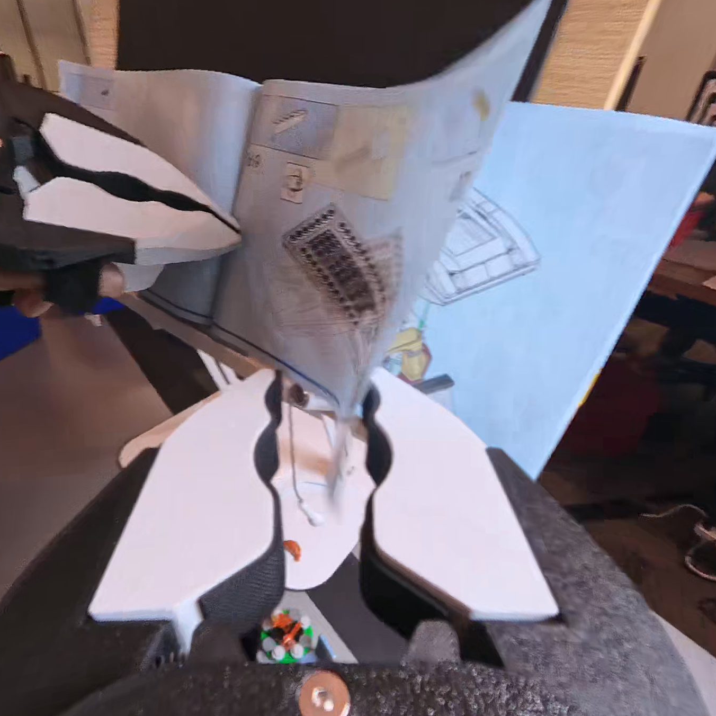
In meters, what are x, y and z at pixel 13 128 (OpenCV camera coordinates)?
(-0.146, -0.095, 0.178)

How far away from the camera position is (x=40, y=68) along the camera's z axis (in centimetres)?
503.6

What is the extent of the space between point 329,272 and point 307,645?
0.220m

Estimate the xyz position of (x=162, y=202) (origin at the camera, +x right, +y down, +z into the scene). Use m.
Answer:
(-0.096, -0.073, 0.207)

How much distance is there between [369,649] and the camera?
0.253 metres

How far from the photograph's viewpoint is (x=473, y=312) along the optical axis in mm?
167

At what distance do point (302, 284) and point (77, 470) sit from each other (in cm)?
29.2

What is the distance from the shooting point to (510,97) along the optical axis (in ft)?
0.517

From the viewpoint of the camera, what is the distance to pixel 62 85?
31.7cm

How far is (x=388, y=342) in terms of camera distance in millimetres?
165

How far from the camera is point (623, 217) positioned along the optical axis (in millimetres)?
147

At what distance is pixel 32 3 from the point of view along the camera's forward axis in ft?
15.882

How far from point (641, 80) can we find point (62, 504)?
466.5 cm

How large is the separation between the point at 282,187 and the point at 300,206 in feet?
0.051

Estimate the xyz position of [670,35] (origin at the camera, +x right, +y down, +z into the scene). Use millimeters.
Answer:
(2205, -2269, 3534)

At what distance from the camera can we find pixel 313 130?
0.201 metres
